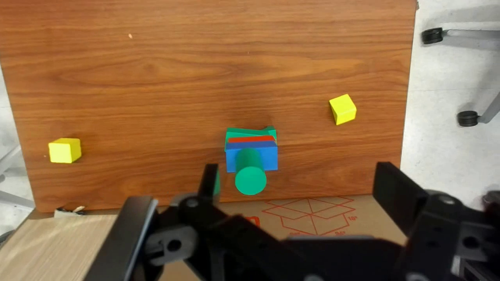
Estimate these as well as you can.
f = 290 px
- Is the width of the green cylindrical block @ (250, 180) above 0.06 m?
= no
